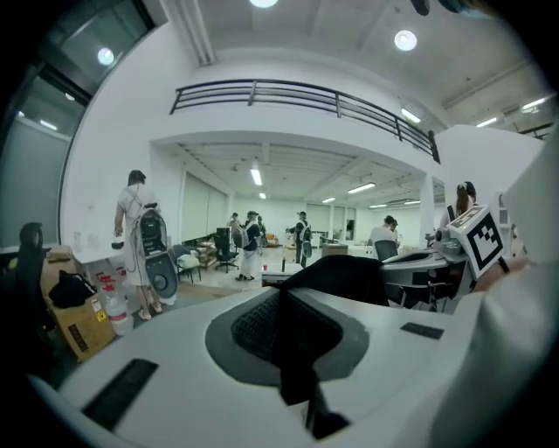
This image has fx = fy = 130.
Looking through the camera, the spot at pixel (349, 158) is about 9 ft away.
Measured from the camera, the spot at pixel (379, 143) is 6 ft away.
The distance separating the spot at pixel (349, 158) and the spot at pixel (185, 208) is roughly 14 ft.
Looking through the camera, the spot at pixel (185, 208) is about 10 ft away.
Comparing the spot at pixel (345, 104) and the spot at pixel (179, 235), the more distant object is the spot at pixel (179, 235).
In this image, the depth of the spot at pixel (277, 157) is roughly 9 ft.
